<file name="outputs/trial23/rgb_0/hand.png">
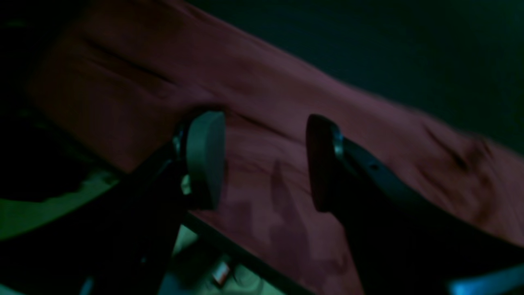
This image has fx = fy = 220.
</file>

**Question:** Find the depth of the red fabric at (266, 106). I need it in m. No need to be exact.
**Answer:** 0.23 metres

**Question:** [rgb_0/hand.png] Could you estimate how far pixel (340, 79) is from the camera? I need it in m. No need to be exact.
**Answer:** 0.23 metres

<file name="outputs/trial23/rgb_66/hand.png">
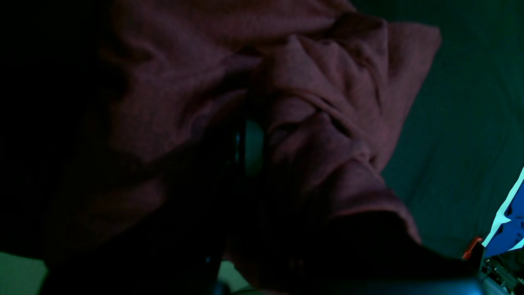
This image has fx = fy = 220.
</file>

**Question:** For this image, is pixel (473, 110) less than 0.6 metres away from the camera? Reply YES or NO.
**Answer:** YES

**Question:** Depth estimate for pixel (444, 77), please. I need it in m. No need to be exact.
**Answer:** 0.21 metres

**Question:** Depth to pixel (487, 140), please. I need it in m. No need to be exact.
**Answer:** 0.31 metres

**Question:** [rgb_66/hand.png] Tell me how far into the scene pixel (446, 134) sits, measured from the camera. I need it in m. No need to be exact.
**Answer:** 0.26 metres

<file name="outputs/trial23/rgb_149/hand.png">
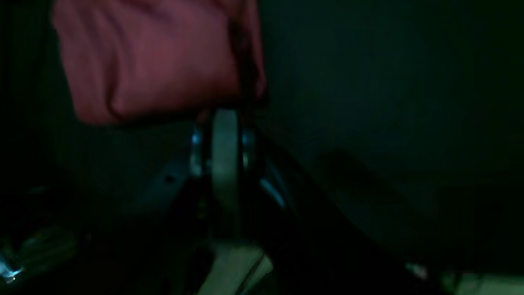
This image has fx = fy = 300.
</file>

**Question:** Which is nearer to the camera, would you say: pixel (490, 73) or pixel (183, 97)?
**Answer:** pixel (490, 73)

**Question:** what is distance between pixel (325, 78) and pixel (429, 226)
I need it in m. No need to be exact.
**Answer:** 0.10 metres

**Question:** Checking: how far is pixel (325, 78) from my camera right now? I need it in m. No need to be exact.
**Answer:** 0.19 metres

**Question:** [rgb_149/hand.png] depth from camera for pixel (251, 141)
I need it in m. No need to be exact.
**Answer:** 0.09 metres

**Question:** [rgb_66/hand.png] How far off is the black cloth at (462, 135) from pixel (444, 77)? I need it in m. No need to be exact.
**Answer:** 0.11 metres

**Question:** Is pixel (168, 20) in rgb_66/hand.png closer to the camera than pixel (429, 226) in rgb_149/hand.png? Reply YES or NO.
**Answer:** YES

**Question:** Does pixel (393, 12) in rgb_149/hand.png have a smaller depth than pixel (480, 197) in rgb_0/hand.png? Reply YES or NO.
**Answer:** YES

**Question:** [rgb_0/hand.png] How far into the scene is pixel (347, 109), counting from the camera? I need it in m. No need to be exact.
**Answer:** 0.22 metres

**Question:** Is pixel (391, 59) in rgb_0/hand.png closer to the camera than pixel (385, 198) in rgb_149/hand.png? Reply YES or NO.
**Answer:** NO

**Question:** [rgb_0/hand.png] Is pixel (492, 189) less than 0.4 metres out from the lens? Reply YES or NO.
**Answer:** YES

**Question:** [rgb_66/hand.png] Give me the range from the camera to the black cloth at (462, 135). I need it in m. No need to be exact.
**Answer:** 0.27 metres

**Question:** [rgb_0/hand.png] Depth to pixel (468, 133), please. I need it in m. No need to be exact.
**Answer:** 0.21 metres

